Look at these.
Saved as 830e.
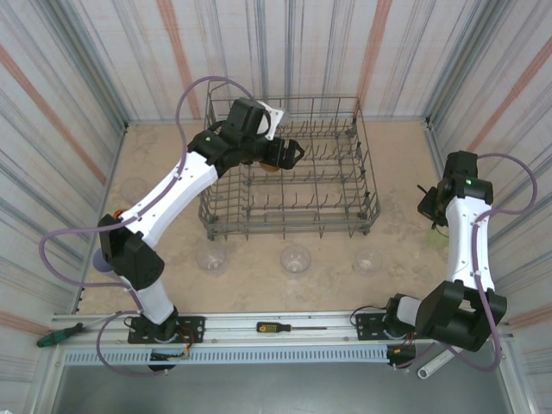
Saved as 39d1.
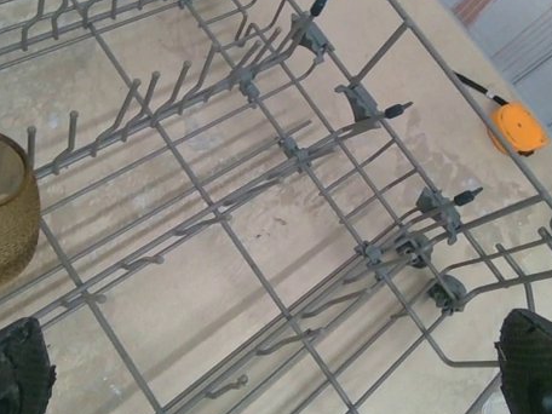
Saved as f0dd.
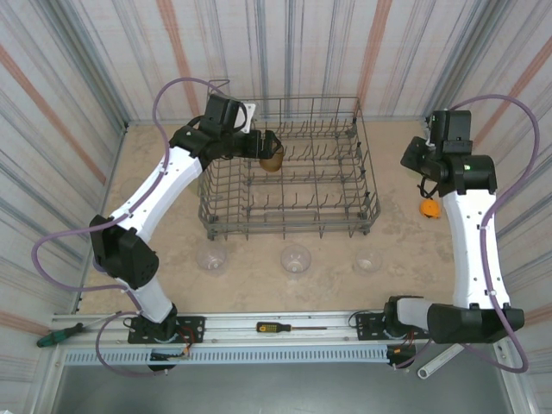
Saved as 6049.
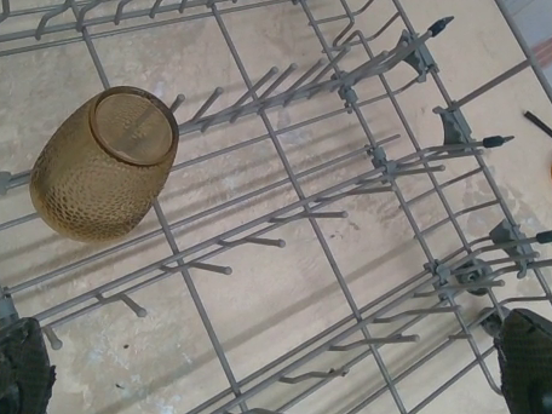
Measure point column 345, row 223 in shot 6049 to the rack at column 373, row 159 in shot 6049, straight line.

62 millimeters

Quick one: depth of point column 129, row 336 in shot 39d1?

348 millimeters

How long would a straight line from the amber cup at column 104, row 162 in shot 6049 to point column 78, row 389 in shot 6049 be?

171 millimeters

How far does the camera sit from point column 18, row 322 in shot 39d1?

89 millimeters

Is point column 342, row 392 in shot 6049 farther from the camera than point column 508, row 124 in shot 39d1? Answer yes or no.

no

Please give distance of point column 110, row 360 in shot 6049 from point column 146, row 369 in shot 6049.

25 millimeters

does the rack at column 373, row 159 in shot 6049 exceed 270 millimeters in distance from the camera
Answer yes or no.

yes

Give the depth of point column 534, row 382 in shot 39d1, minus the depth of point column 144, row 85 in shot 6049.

-301 millimeters

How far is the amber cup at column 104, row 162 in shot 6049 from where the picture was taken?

231 millimeters

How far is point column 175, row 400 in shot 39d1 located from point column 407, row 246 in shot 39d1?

225 millimeters

